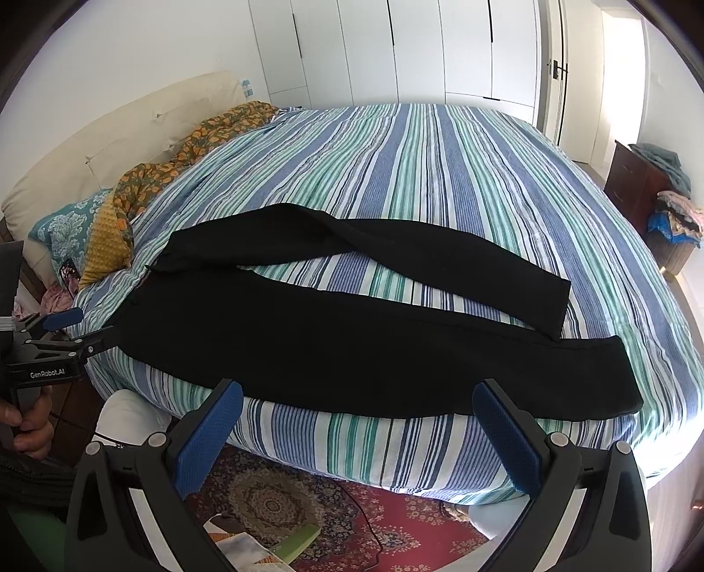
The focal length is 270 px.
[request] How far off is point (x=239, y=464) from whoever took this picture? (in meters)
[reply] Approx. 0.639 m.
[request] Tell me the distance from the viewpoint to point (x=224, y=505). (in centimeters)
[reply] Approx. 54.9 cm.
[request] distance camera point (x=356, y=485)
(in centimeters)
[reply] Approx. 58.9 cm.
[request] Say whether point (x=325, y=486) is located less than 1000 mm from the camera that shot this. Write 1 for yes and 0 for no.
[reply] 1
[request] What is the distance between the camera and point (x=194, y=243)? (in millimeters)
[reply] Approx. 540 mm.
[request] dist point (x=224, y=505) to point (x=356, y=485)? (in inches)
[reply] Approx. 16.0 in.
